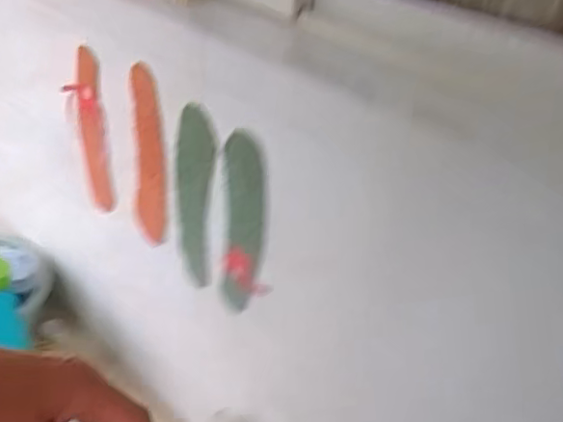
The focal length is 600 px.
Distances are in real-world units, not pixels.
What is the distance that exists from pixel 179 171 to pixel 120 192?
22.1 centimetres

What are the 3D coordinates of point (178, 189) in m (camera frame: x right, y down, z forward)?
(-0.175, -0.037, 1.021)

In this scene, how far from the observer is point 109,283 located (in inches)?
53.82

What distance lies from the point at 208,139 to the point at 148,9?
0.703ft

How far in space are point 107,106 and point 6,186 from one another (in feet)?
2.959

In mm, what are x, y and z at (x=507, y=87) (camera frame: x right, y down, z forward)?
(248, -136, 680)

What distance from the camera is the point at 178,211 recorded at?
1.055m

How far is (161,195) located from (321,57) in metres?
0.435

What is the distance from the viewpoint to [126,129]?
3.468 ft

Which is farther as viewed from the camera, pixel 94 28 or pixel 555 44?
pixel 94 28

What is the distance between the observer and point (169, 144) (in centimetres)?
97.6

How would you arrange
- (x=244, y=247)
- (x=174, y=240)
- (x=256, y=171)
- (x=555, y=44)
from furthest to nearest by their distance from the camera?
(x=174, y=240)
(x=244, y=247)
(x=256, y=171)
(x=555, y=44)

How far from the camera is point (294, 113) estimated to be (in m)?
0.801

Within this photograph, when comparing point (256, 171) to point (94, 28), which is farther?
point (94, 28)

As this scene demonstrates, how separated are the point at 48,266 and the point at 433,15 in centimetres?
110.8

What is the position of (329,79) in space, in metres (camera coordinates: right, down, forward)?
(0.060, -0.167, 0.769)

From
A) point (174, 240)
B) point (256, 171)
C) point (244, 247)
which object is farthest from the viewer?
point (174, 240)

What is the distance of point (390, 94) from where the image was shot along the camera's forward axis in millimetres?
741

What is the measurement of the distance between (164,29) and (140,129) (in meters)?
0.206

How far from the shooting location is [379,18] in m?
0.746

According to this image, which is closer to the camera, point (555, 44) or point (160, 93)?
point (555, 44)

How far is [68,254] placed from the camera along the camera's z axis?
1671mm

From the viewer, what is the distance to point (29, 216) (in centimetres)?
174.7
